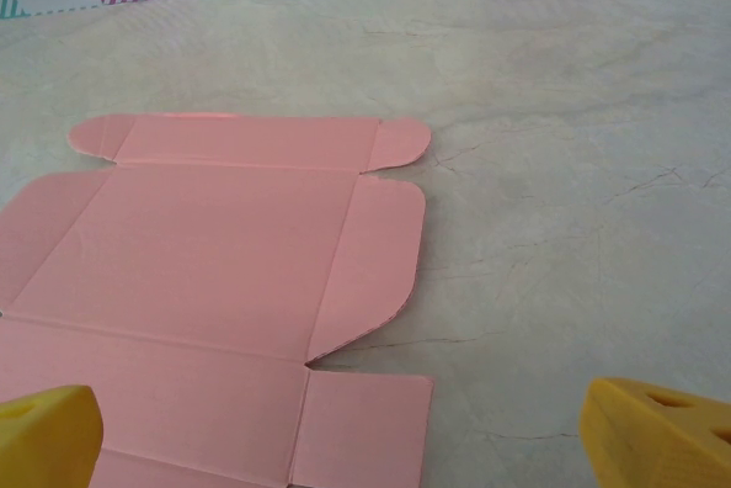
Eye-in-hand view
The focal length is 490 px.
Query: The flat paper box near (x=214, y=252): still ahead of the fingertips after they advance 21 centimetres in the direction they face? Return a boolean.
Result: false
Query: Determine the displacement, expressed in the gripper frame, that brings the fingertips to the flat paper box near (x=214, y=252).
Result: left by 5.5 centimetres, down by 3.5 centimetres and forward by 12.5 centimetres
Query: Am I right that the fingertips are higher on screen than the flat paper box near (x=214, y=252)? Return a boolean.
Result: false
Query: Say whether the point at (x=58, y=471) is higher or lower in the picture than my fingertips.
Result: lower
